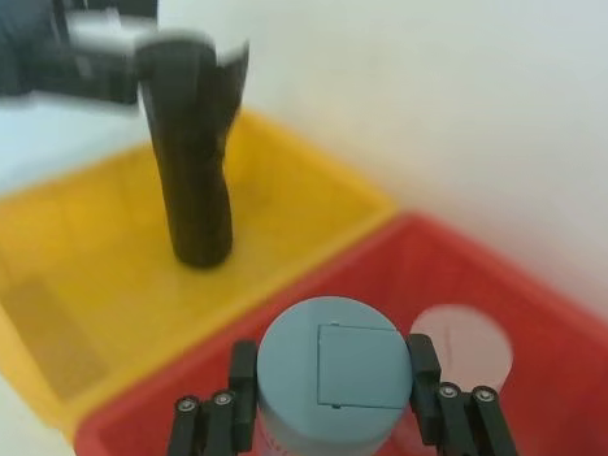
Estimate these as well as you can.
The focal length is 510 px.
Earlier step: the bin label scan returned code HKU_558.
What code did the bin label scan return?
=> HKU_558
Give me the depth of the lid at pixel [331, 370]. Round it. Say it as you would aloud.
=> fifteen centimetres
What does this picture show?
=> A wrist-camera view of a gripper around a round blue-grey topped object, with a red bin and a yellow bin behind it.
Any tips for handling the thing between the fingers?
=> Grip its round sides evenly, lift straight up.
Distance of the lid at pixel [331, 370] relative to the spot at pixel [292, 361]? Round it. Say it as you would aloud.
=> one centimetre
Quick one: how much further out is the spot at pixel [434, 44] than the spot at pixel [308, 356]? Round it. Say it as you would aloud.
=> nineteen centimetres
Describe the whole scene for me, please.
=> A gripper in the foreground has its black fingers on either side of a round, blue-grey topped object over a red bin, with a pale pinkish round object also in the bin. Next to it is a yellow bin, with a dark arm-like piece and a black cylindrical shape above it. The background is a plain pale surface and most of it is blurry.
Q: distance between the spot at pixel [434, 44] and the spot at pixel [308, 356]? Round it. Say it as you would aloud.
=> twenty-six centimetres
